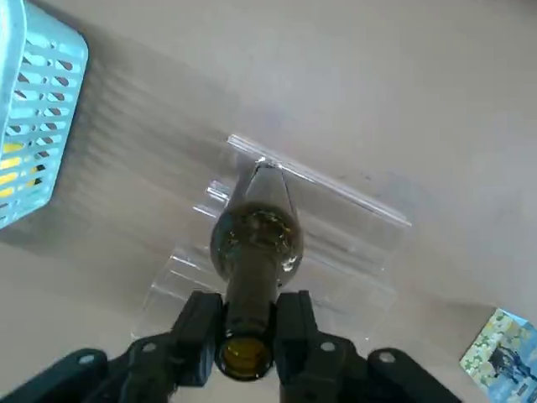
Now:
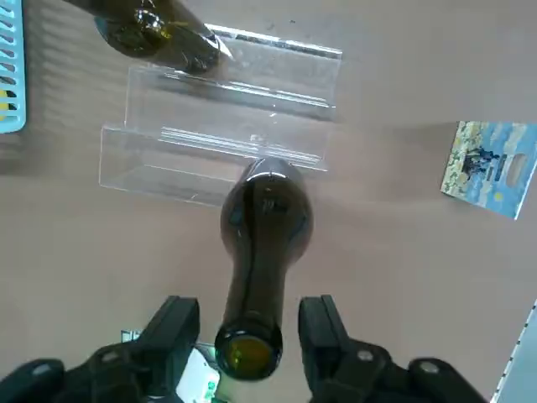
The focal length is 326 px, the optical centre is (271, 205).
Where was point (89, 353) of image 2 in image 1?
out of view
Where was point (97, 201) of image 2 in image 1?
[107, 292]
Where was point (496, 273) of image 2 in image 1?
out of view
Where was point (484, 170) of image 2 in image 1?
[516, 382]
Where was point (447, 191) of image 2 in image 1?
[467, 369]
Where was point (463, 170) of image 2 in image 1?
[491, 360]
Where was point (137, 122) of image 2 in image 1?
[174, 228]
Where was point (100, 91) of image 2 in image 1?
[142, 187]
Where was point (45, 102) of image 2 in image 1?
[77, 182]
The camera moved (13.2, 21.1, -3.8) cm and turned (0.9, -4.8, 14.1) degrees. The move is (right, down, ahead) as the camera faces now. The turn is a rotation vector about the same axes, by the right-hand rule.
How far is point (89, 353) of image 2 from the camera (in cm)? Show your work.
In image 1: out of view, so can't triangulate
Estimated depth ≈ 66.3 cm
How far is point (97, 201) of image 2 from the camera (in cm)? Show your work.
In image 1: (107, 292)
Lens distortion: small
Corrected for the turn = (107, 292) rotated by (-0.9, 4.8, -14.1) degrees = (164, 327)
Parallax in y = 327 - 201 = 126 px
Pixels from centre = 327 - 205 = 122 px
Depth = (focal length * move down - pixels from centre * move ahead) / parallax = (326 * 21.1 - 122 * (-3.8)) / 126 = (6878.6 - (-463.6)) / 126 = 7342.2 / 126 = 58.3 cm
